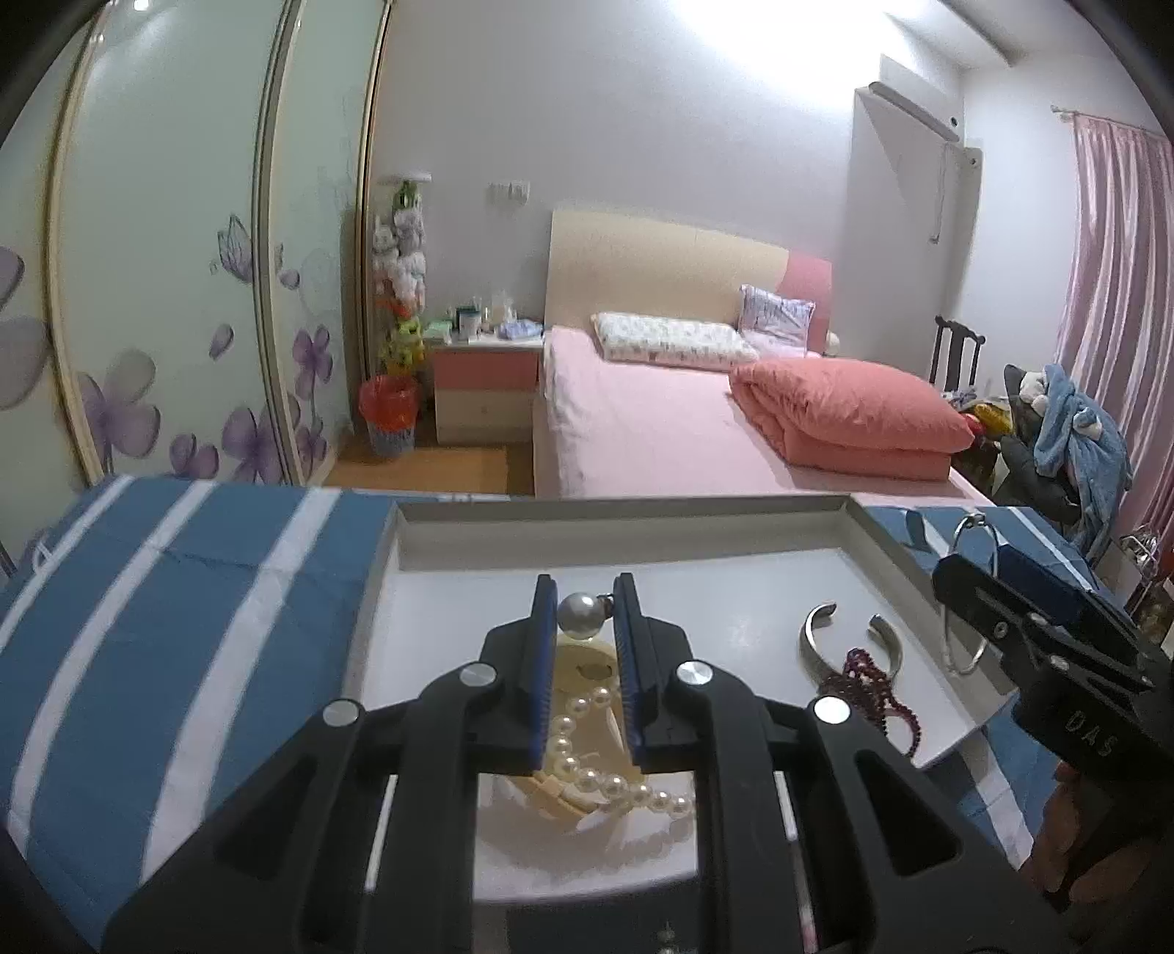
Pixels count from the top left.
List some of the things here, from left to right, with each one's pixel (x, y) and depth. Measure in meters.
1. red trash bin: [389, 406]; 1.662 m
2. pink white nightstand: [485, 387]; 1.785 m
3. pink bed: [603, 428]; 1.156 m
4. white pearl bracelet: [615, 789]; 0.124 m
5. white patterned pillow: [663, 341]; 1.662 m
6. white tray: [742, 577]; 0.265 m
7. white patterned pillow: [763, 312]; 1.904 m
8. red folded quilt: [843, 415]; 0.999 m

